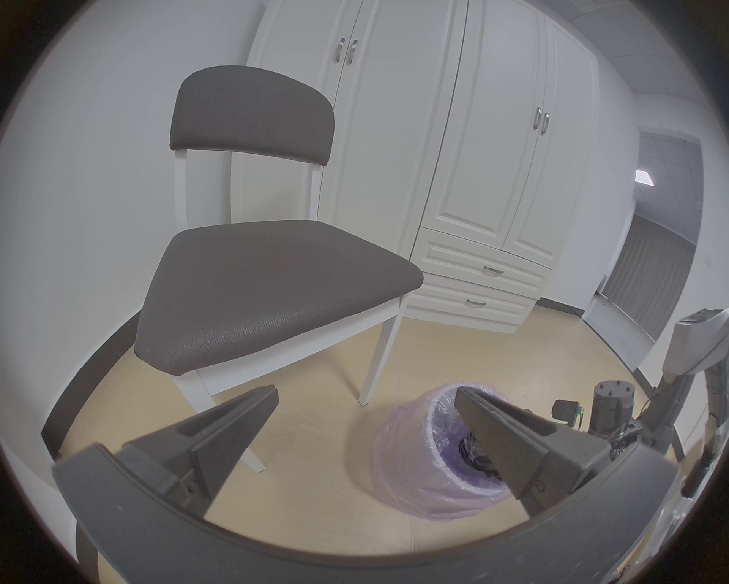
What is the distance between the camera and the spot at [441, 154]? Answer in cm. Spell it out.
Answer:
Fifty-nine centimetres
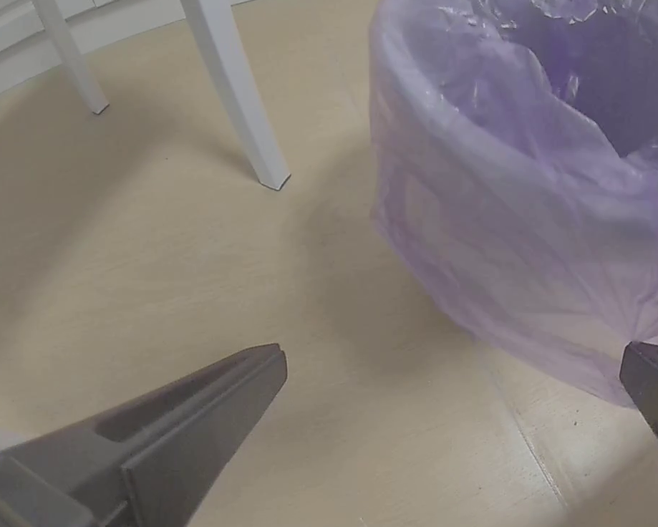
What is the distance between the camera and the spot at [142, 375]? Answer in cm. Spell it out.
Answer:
Thirty-five centimetres
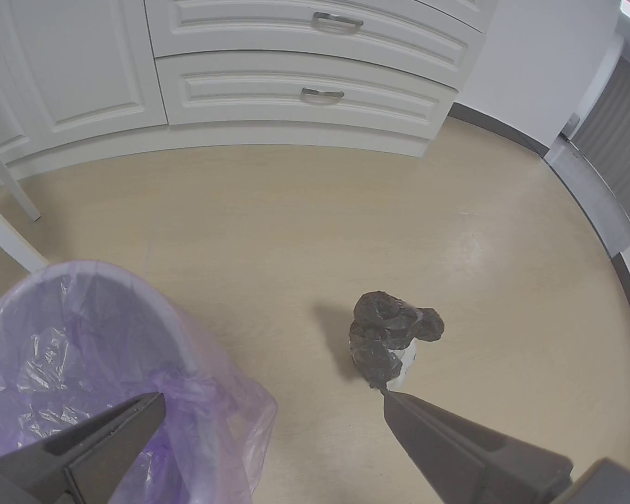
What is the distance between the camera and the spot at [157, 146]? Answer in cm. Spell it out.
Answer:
Fifty-seven centimetres
